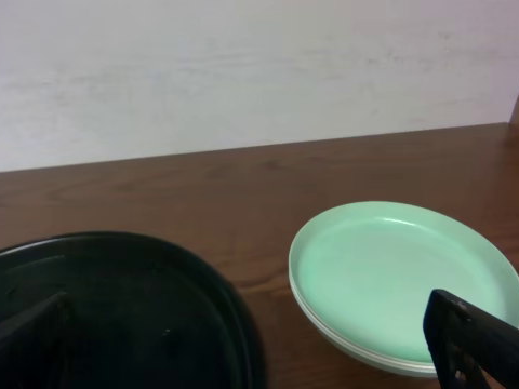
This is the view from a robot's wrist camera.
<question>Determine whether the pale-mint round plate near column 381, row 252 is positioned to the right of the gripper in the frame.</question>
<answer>Yes.</answer>
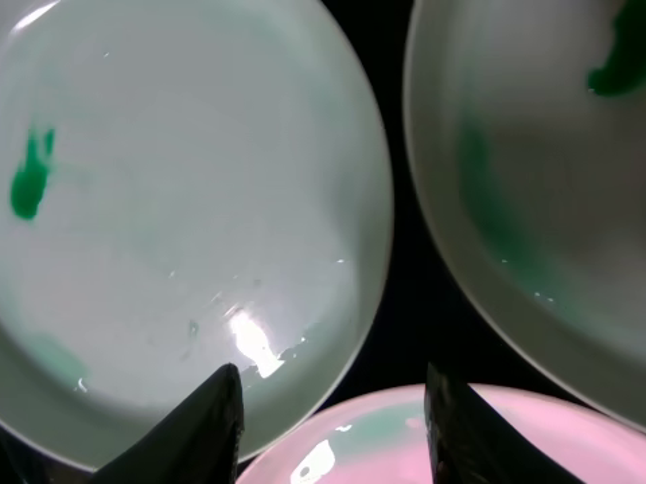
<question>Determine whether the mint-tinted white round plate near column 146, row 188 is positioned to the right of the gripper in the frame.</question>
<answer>No.</answer>
